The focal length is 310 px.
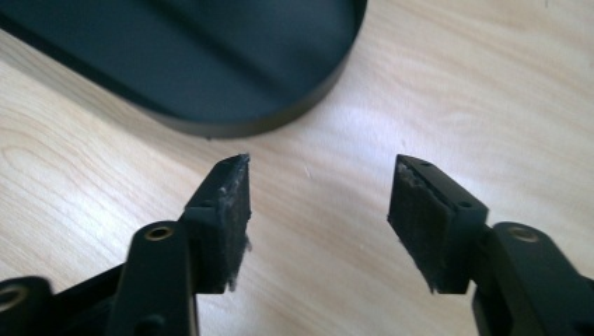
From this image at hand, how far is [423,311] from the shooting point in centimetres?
15.8

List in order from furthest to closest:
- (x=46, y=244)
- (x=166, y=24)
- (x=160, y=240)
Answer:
1. (x=166, y=24)
2. (x=46, y=244)
3. (x=160, y=240)

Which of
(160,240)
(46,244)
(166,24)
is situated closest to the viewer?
(160,240)

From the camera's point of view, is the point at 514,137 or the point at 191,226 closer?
the point at 191,226

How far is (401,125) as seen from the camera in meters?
0.17

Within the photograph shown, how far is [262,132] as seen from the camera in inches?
6.54

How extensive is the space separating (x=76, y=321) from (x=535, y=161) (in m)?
0.22

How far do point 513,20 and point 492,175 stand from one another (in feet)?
0.33

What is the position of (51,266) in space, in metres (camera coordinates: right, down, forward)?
(-0.128, 0.052, 0.158)

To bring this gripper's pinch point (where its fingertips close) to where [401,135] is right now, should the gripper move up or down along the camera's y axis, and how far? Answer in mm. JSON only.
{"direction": "up", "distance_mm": 25}

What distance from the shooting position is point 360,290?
0.522 ft

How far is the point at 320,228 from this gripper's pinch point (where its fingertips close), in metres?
0.06

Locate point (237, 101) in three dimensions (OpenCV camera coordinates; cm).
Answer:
(-3.4, -3.8, 17.4)

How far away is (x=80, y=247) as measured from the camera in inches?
6.29

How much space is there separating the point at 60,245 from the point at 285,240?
0.389 feet

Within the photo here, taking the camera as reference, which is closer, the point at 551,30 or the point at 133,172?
the point at 133,172

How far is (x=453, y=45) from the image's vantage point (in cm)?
18.5

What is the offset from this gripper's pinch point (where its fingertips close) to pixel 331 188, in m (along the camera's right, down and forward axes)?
(0.010, 0.005, 0.056)

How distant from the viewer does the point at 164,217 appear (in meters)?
0.16

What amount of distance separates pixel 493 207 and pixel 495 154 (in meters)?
0.03

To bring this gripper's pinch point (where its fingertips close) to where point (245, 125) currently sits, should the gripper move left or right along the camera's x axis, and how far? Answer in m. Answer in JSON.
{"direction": "left", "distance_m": 0.033}

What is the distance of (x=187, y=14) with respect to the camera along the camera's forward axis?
182 millimetres

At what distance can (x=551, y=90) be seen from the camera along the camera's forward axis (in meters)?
0.18

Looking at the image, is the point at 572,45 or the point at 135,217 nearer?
the point at 135,217

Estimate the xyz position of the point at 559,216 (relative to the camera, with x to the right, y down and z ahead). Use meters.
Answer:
(0.147, 0.027, 0.168)

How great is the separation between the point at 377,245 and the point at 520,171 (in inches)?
3.68

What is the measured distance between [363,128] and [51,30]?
19.3cm
